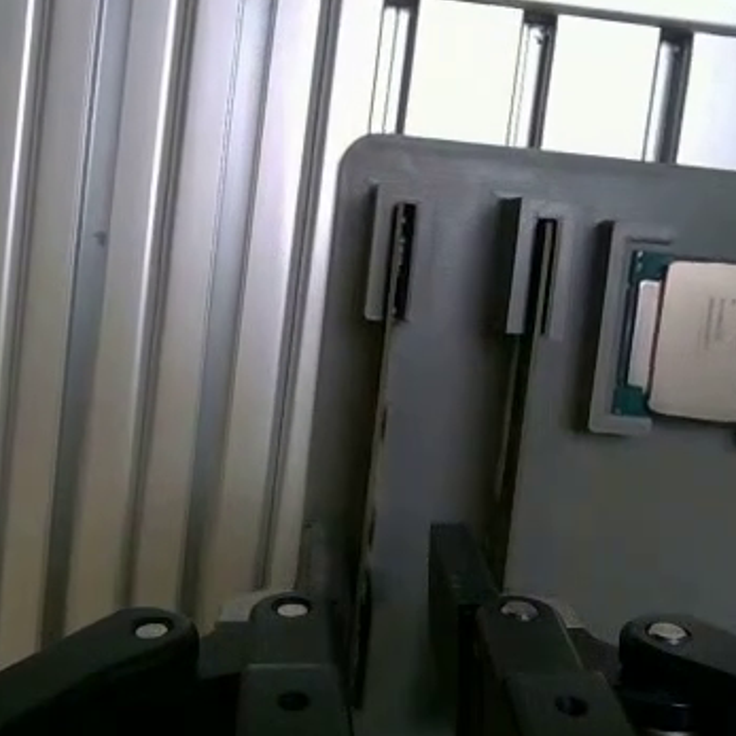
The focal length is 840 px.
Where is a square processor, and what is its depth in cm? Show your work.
Position in the image: (717, 340)
Edges: (711, 420), (725, 264)
Size in the image = √((725 - 711)² + (420 - 264)²) = 157 px
True size ≈ 4.2 cm
Depth = focal length × true size / size in the image = 840 × 4.2 / 157 = 22.5 cm
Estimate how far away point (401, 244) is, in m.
0.210
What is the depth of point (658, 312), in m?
0.222
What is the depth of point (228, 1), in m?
0.237
